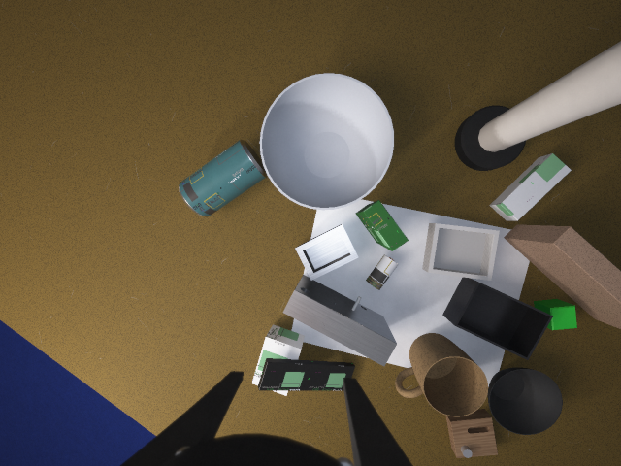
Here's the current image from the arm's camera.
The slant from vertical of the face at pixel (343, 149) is 89°.
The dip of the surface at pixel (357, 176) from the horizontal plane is 44°.
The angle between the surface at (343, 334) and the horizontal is 0°.
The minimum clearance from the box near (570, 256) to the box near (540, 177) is 14 mm.
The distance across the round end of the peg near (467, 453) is 14 mm.
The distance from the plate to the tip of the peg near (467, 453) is 8 mm.
